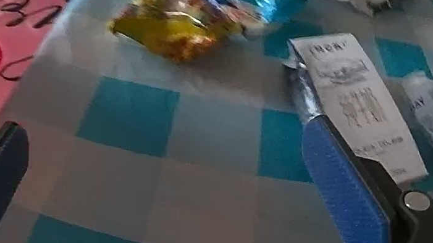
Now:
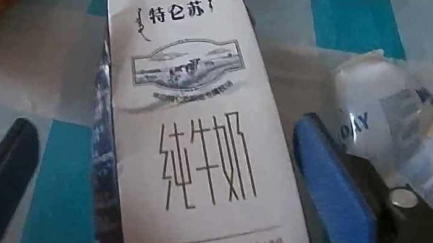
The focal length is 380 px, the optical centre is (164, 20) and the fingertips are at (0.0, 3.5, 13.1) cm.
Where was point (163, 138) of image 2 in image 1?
[340, 98]
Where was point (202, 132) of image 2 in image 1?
[356, 96]
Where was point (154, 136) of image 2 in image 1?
[335, 98]
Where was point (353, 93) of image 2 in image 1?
[413, 89]
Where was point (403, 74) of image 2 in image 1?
out of view
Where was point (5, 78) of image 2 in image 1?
[224, 87]
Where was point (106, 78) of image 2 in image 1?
[305, 75]
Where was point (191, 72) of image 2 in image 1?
[344, 72]
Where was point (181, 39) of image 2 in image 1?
[335, 59]
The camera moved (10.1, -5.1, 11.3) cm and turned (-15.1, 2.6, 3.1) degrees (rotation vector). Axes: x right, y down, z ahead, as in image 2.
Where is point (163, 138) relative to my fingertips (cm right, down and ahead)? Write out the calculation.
Same point in image 1: (340, 98)
Lens distortion: too large to triangulate
Depth ≈ 11.1 cm
Right of the camera = (x - centre x) × depth / focal length = (163 - 164) × 11.1 / 380 = 0.0 cm
Down from the camera = (y - centre y) × depth / focal length = (138 - 20) × 11.1 / 380 = 3.4 cm
Offset = (right, down, depth) - fingertips = (0.0, 3.4, 11.1) - (0.0, 3.5, 13.1) = (0.0, -0.1, -2.0) cm
Is that point where the fingertips would close? yes
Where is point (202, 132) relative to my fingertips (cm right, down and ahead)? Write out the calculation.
Same point in image 1: (356, 96)
Lens distortion: significant, but it mostly cancels in the depth
Without the rotation = (356, 96) rotated by (15.1, -2.6, -3.1) degrees = (333, -15)
Shift in y = -15 - 132 = -147 px
Pixels from centre = -15 - 20 = -35 px
Depth = (focal length × move down - pixels from centre × move ahead) / shift = (380 × (-5.1) - (-35) × 11.3) / (-147) = (-1938 - (-395.5)) / (-147) = -1542.5 / (-147) = 10.5 cm
Right of the camera = (x - centre x) × depth / focal length = (202 - 164) × 10.5 / 380 = 1.1 cm
Down from the camera = (y - centre y) × depth / focal length = (132 - 20) × 10.5 / 380 = 3.1 cm
Offset = (right, down, depth) - fingertips = (1.1, 3.1, 10.5) - (0.0, 3.5, 13.1) = (1.1, -0.4, -2.6) cm
Is that point where the fingertips would close? yes
